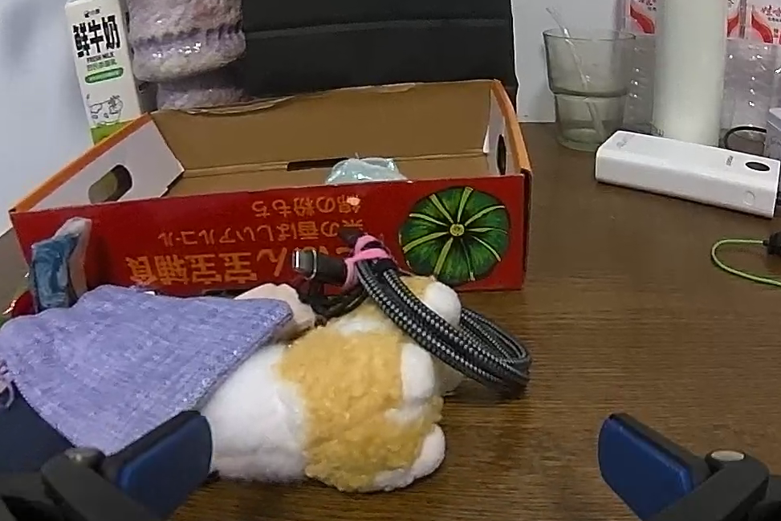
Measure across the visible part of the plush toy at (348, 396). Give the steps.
True size ≈ 7.7 cm
Edges: (228, 377), (440, 412)
Apparent size = √((440 - 228)² + (412 - 377)²) = 215 px
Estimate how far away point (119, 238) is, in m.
0.331
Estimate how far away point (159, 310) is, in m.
0.257
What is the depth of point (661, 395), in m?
0.251
